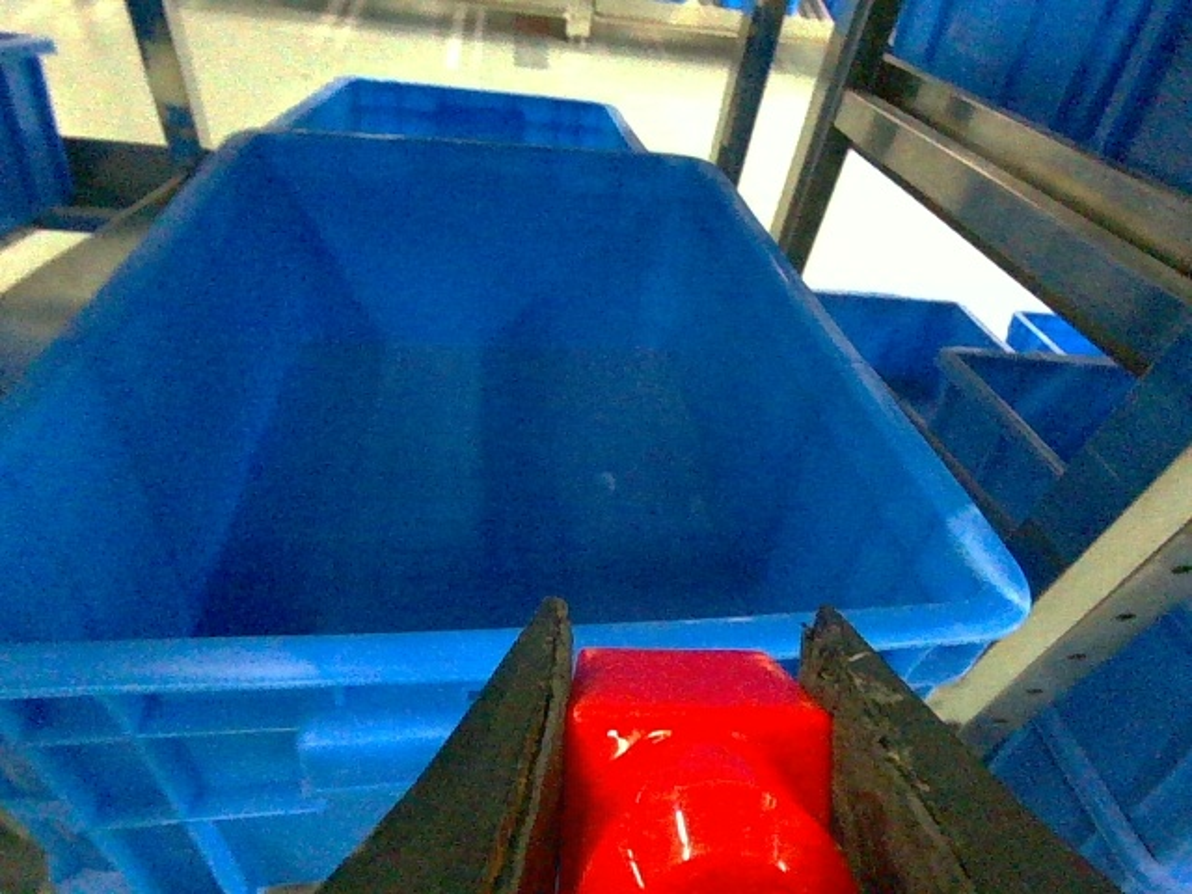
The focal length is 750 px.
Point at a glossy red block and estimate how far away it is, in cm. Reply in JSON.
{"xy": [693, 762], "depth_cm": 7.4}
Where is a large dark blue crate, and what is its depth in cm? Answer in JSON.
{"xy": [503, 485], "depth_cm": 50.2}
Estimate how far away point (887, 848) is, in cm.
7.4
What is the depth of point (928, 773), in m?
0.070
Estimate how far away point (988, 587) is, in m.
0.227
